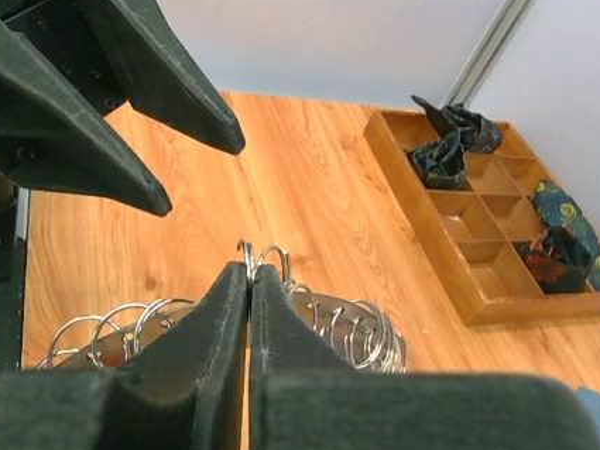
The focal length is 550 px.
[request] quick check: the spot at x=64, y=206 or the spot at x=126, y=113 closer to cam?
[reply] the spot at x=64, y=206
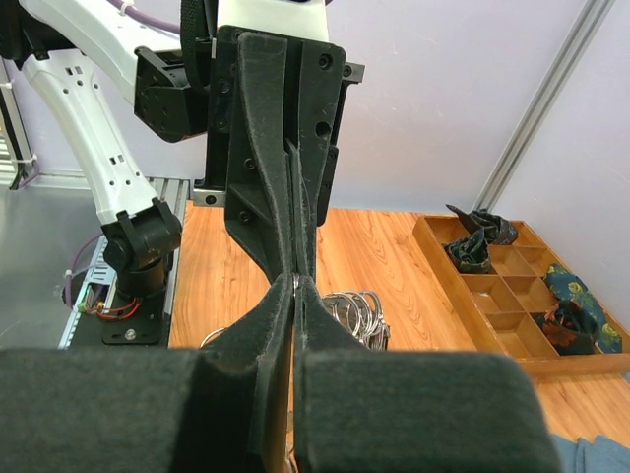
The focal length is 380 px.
[request] quick check: the spot at x=294, y=142 or the spot at x=411, y=112 closer to cam?
[reply] the spot at x=294, y=142
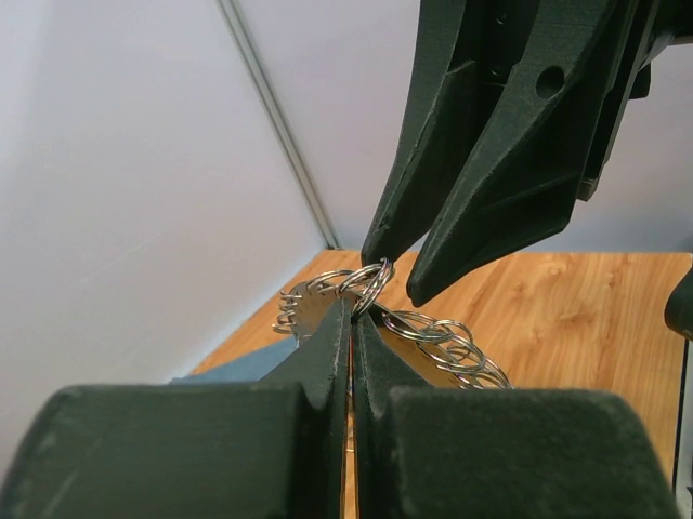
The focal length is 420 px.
[request] quick check: the spot at x=326, y=54 or the spot at x=431, y=53 closer to cam?
[reply] the spot at x=431, y=53
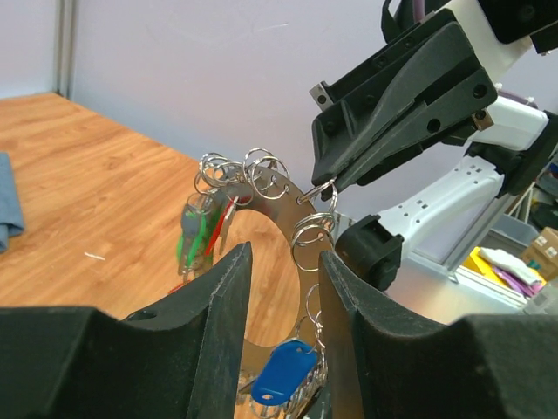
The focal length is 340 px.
[request] quick check: the spot at x=393, y=328 or the spot at x=491, y=393 closer to cam?
[reply] the spot at x=491, y=393
